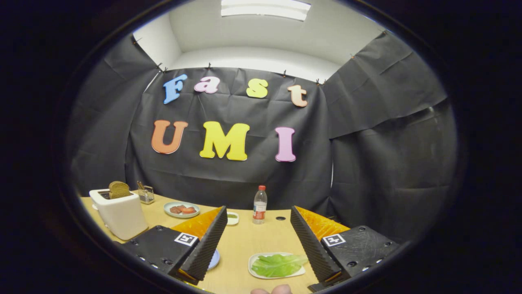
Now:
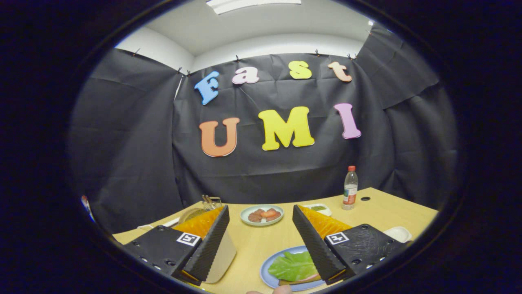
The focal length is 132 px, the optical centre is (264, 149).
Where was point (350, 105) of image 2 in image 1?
[292, 130]
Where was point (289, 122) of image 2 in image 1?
[228, 136]
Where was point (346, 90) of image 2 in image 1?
[296, 115]
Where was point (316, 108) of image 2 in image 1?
[258, 127]
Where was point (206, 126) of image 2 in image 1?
[160, 124]
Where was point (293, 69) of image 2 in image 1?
[251, 86]
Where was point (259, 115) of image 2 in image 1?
[204, 124]
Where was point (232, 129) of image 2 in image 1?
[179, 132]
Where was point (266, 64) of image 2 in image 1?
[229, 77]
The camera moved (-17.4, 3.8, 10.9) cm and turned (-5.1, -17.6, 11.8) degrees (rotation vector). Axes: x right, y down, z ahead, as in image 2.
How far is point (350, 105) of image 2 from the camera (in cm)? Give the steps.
Match in image 1: (292, 130)
Lens distortion: too large to triangulate
Estimated depth ≈ 79.0 cm
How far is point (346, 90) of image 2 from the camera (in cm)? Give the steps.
Match in image 1: (296, 115)
Lens distortion: too large to triangulate
Estimated depth ≈ 79.5 cm
